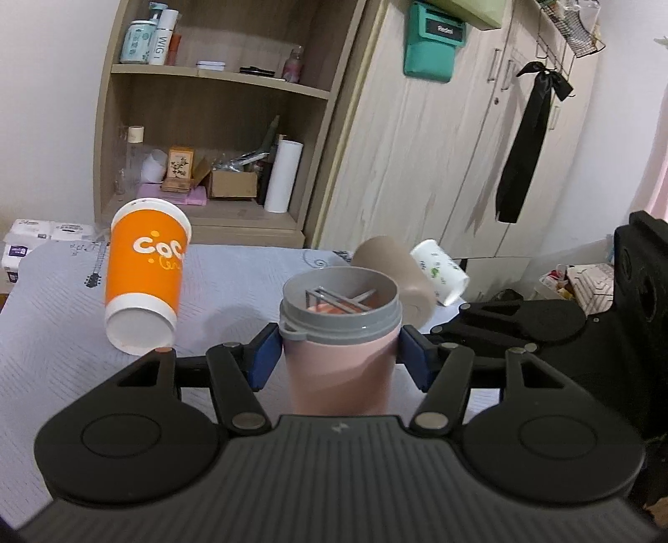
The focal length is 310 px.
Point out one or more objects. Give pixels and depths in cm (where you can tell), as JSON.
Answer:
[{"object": "wardrobe", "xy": [438, 145], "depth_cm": 68.5}, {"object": "white printed cup", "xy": [438, 271], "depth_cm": 39.7}, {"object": "tan cup", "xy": [396, 275]}, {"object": "orange paper cup", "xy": [143, 275], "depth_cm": 19.6}, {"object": "grey tablecloth", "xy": [59, 351]}]

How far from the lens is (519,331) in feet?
0.498

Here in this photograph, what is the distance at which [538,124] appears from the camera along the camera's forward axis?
2.080 feet

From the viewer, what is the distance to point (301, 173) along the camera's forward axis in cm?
69.9

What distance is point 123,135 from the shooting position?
0.547 m

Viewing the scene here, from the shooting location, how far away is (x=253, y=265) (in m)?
0.365

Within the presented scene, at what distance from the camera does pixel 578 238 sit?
1082mm

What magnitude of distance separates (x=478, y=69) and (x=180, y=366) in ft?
2.702

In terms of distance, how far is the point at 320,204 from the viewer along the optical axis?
2.187 feet

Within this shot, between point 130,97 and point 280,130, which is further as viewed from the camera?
point 280,130

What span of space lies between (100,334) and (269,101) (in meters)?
0.758

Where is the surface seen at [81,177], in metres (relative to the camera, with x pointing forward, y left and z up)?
(0.680, 0.780, 0.244)

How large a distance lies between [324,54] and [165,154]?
1.530ft

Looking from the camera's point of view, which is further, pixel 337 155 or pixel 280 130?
pixel 280 130

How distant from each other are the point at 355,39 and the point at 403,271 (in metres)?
0.522

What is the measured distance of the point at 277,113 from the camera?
2.619 feet

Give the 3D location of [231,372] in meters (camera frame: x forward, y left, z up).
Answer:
(0.082, 0.031, -0.033)

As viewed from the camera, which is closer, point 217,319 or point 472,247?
point 217,319
